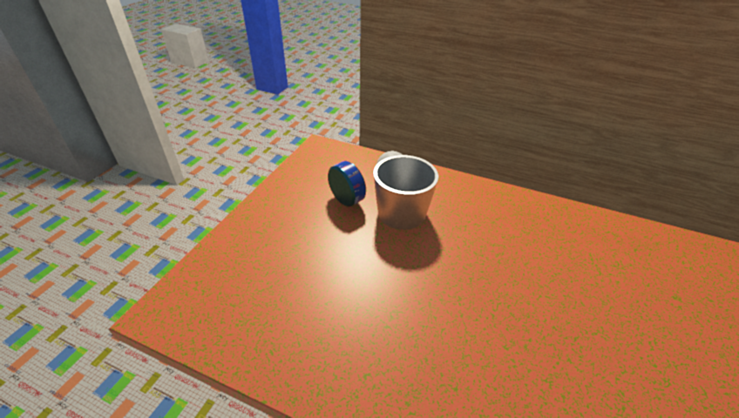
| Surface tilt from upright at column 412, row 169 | 6 deg |
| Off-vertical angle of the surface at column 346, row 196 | 0 deg |
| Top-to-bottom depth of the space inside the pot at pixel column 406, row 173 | 9.2 cm |
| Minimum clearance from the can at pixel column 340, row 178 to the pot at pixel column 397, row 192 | 1.8 cm |
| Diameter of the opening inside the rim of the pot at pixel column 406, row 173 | 10.5 cm |
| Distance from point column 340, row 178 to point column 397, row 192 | 12.9 cm |
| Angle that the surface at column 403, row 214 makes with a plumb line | 7 deg |
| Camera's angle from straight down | 48 deg |
